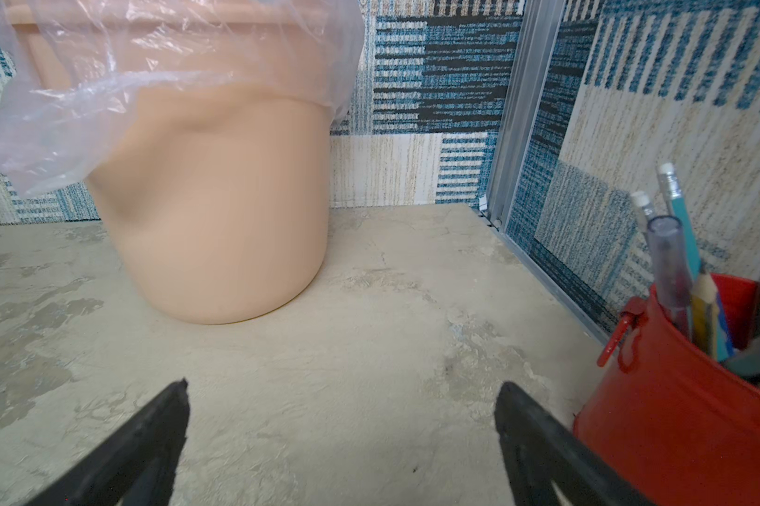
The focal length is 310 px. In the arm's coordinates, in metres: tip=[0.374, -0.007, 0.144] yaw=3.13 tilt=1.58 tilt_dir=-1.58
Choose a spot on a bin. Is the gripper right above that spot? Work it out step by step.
Bin: pixel (694, 436)
Spot straight below the gripper: below the picture
Error right in the picture ≈ 0.154 m
Error up in the picture ≈ 0.021 m
Picture right, in the arm's axes = (cos(yaw), sin(yaw)) = (cos(3.13), sin(3.13)) = (-1.000, 0.012)
Picture up, in the arm's axes = (-sin(yaw), cos(yaw)) = (-0.012, -1.000)
Move = error right × picture right + error up × picture up = 0.154 × (-1.000, 0.012) + 0.021 × (-0.012, -1.000) = (-0.154, -0.019) m
Goal = tip + move = (0.374, -0.007) + (-0.154, -0.019) = (0.220, -0.026) m
Length of the move = √((-0.154)² + (-0.019)²) = 0.155 m
Lined up (within 0.02 m)? 0.155 ≥ 0.02, so no
